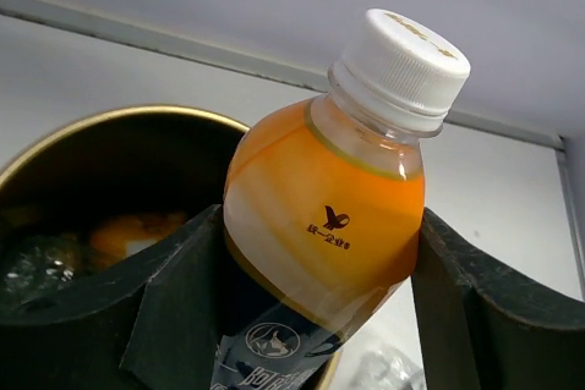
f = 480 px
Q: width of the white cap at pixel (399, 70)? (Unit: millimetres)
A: about 28 mm
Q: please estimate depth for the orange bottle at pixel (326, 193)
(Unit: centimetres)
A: about 11.2 cm
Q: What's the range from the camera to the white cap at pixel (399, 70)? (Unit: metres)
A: about 0.108 m
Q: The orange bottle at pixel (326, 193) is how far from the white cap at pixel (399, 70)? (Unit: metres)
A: about 0.033 m
